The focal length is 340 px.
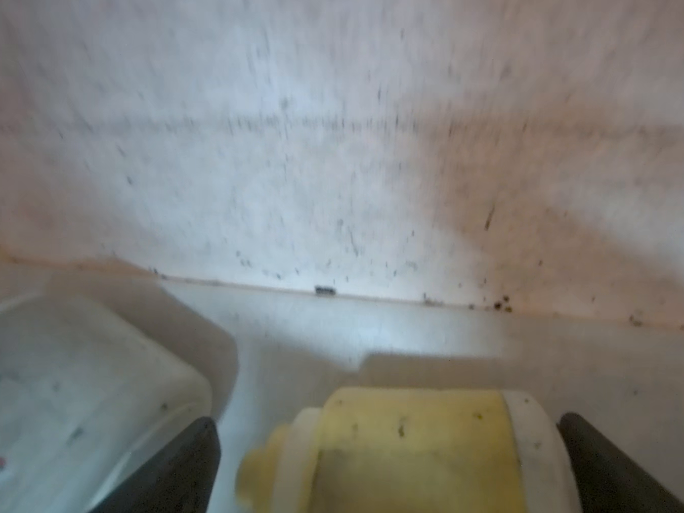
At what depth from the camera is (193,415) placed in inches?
5.43

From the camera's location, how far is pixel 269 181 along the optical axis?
131 mm

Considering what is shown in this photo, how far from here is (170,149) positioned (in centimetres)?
13.1

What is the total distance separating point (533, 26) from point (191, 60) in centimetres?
9.8

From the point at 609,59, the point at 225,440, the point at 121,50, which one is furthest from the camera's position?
the point at 225,440

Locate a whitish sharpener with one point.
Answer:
[52,394]

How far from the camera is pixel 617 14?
74mm

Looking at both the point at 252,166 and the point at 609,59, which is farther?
the point at 252,166

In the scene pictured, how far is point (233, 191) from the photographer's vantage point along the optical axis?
5.44 inches

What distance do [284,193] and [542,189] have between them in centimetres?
9.5

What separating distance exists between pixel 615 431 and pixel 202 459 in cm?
13.9

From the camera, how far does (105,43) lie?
11.1 centimetres

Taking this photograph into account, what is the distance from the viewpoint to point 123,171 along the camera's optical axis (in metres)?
0.145

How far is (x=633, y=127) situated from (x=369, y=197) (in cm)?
8.6

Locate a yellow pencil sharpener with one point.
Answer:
(409, 472)

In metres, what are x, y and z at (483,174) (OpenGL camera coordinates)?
(0.049, 0.026, -0.111)

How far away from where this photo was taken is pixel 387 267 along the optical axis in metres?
0.151

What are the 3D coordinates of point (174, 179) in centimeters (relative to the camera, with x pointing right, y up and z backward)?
(-6.4, 2.8, -14.1)

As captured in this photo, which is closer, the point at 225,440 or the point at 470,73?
the point at 470,73
